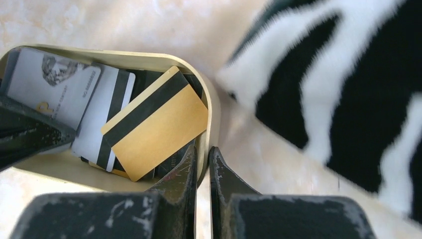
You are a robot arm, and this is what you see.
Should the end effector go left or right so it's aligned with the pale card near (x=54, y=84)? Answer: left
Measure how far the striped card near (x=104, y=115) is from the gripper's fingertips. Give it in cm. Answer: ~9.4 centimetres
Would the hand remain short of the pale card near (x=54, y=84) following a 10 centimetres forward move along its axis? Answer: no
